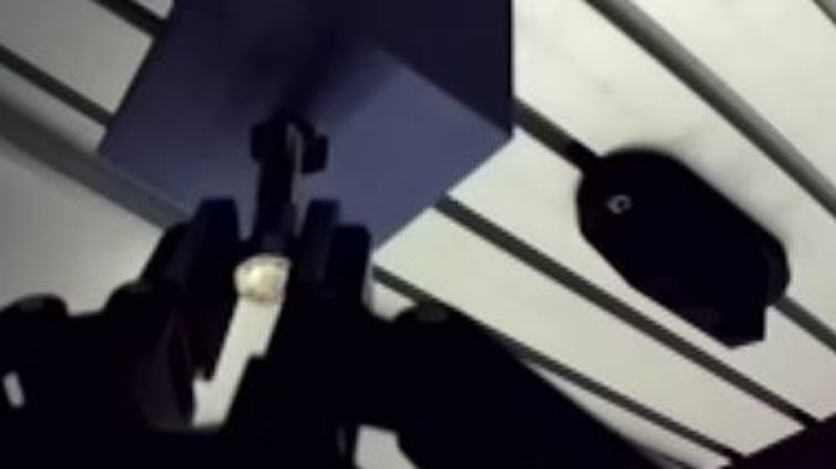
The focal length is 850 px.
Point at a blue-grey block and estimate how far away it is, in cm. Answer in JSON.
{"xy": [341, 23], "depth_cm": 17.3}
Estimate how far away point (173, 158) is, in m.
0.201
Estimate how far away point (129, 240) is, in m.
0.321
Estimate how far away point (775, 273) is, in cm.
30.1
